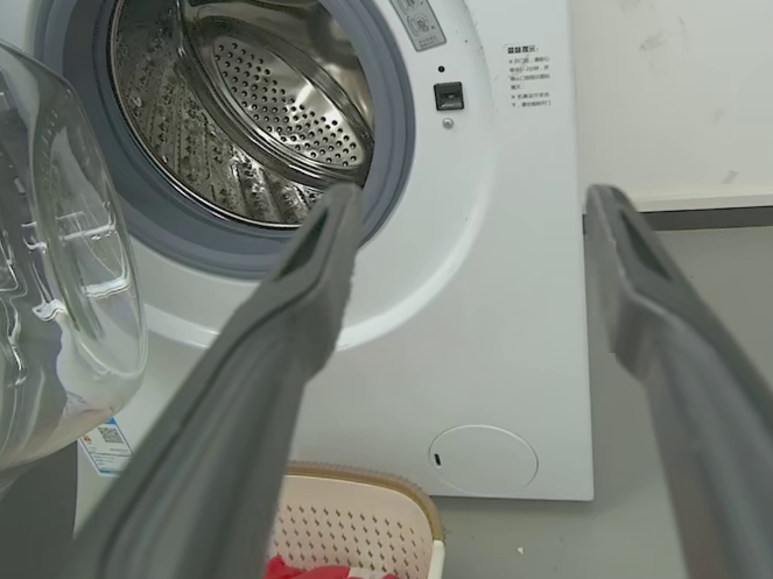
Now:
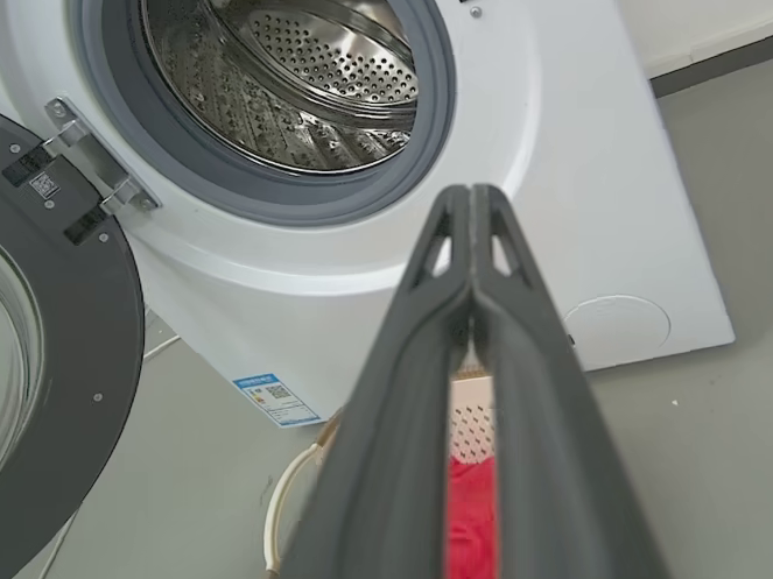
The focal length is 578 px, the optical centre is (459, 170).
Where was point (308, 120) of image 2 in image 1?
[239, 156]
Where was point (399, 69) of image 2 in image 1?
[346, 135]
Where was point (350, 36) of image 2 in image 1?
[308, 89]
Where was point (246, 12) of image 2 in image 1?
[215, 34]
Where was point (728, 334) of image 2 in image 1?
[588, 493]
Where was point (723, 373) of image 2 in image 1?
[574, 528]
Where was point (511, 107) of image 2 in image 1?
[451, 218]
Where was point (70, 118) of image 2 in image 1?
out of view
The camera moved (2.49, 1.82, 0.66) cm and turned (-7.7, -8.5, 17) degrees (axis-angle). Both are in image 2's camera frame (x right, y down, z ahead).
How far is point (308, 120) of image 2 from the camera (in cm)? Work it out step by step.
In image 1: (239, 156)
Lens distortion: small
Without the rotation = (239, 156) rotated by (7.7, 8.5, -17) degrees = (325, 131)
Parallax in x = 325 - 308 = 17 px
Pixels from centre = 325 - 459 = -134 px
Depth = (focal length · move right - pixels from centre · move ahead) / parallax = (578 · 2.49 - (-134) · 0.66) / 17 = (1439.22 - (-88.44)) / 17 = 1527.66 / 17 = 89.9 cm
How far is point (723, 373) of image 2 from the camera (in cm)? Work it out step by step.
In image 1: (574, 528)
Lens distortion: small
Without the rotation = (574, 528) rotated by (7.7, 8.5, -17) degrees = (743, 385)
Parallax in x = 743 - 723 = 20 px
Pixels from centre = 743 - 459 = 284 px
Depth = (focal length · move right - pixels from centre · move ahead) / parallax = (578 · 2.49 - 284 · 0.66) / 20 = (1439.22 - 187.44) / 20 = 1251.78 / 20 = 62.6 cm
